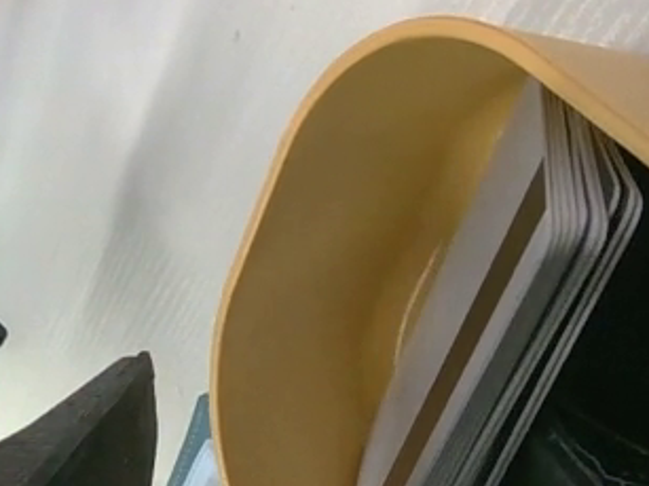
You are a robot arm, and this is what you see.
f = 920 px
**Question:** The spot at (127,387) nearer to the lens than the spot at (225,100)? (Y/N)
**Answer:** Y

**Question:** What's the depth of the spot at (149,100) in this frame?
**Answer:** Approximately 10.9in

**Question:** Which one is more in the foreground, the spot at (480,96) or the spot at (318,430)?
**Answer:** The spot at (480,96)

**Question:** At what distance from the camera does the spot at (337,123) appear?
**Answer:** Approximately 5.6in

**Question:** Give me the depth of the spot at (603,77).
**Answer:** Approximately 4.4in

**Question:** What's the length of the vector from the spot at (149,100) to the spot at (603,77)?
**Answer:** Approximately 7.4in

